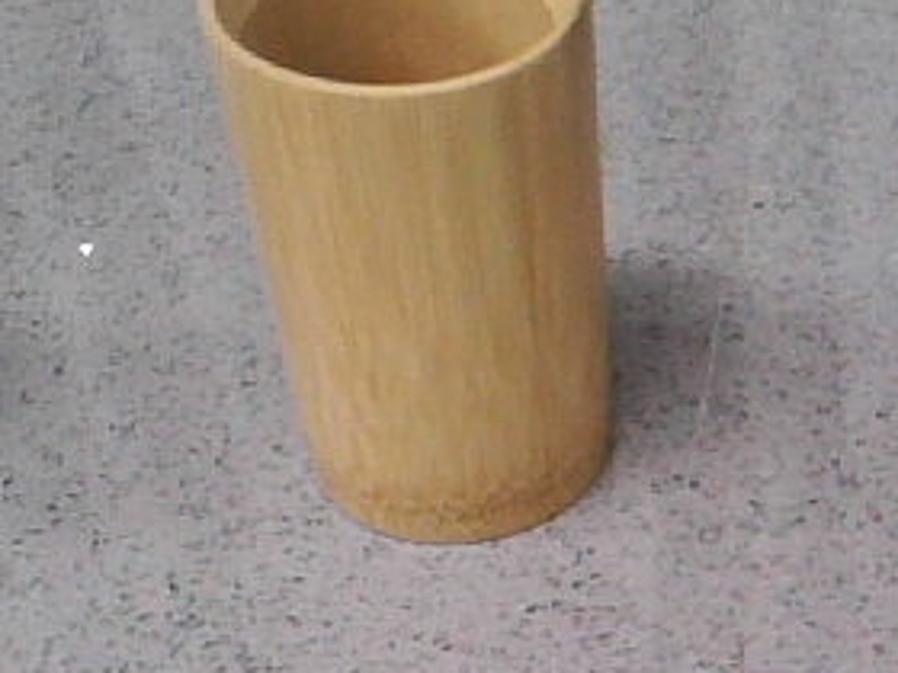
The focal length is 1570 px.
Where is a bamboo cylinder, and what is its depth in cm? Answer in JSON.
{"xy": [396, 36], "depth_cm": 36.8}
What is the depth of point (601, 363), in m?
0.39
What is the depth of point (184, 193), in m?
0.49
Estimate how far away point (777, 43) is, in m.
0.56
